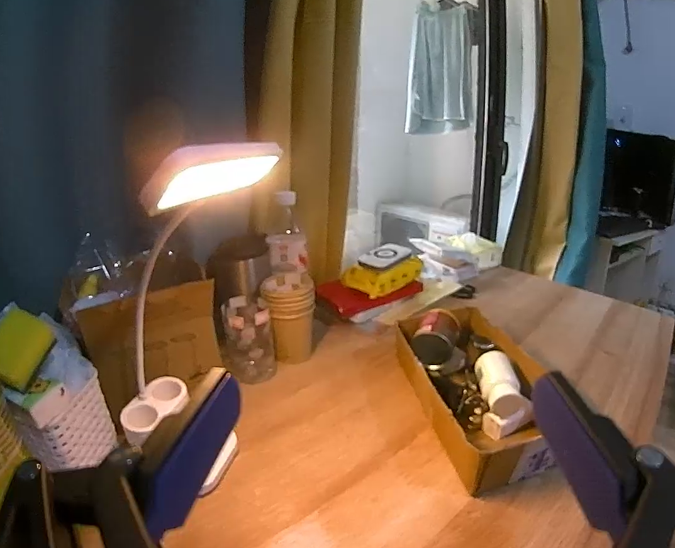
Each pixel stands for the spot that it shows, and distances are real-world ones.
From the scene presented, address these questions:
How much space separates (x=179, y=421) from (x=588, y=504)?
0.101 m

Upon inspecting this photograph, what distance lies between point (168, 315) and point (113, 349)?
0.077m

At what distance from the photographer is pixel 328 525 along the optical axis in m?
0.292

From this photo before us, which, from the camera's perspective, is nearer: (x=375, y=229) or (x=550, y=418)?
(x=550, y=418)

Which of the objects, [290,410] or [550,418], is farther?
[290,410]

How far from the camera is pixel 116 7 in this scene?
0.341 metres

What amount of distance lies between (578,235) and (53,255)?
137.1 cm

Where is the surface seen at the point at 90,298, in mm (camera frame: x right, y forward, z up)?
(-257, 341, -25)

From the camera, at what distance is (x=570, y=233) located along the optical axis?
1.150 metres

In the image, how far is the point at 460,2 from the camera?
168.3cm

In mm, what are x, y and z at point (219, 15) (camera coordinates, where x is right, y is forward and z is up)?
(-177, 436, 360)

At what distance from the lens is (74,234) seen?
0.392m

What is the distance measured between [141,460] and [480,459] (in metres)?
0.293

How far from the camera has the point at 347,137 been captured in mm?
615

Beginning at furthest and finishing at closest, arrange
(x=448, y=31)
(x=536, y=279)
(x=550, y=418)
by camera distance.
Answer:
(x=448, y=31)
(x=536, y=279)
(x=550, y=418)

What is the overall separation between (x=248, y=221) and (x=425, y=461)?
16.50 inches

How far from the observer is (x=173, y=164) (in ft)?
0.615

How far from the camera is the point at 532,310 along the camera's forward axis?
0.647 m

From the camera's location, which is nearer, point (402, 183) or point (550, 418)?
point (550, 418)

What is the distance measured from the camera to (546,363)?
19.49 inches

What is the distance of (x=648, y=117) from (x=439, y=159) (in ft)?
4.907

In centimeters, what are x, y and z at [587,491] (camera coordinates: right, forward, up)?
(5.6, 6.4, -5.1)

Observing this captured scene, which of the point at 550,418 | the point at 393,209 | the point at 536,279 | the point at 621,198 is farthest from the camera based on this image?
the point at 393,209
